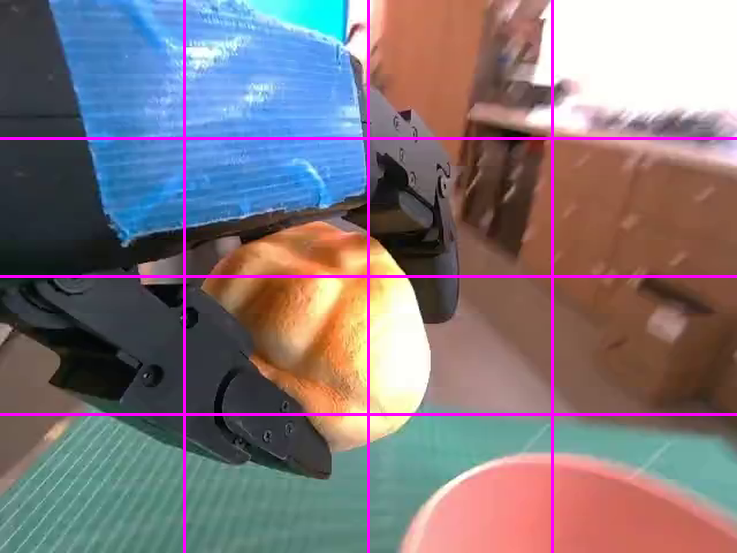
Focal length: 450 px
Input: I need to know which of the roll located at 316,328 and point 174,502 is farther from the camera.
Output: point 174,502
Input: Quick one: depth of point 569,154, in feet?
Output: ~7.3 ft
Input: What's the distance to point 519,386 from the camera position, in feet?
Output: ~5.5 ft
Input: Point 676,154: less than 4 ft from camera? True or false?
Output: false
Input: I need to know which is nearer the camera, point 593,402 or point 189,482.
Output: point 189,482
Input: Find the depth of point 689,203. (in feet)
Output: ~5.4 ft
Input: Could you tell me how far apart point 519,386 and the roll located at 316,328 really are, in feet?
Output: ~5.6 ft
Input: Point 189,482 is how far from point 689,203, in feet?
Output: ~6.2 ft
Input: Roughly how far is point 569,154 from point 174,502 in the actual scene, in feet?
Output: ~7.7 ft
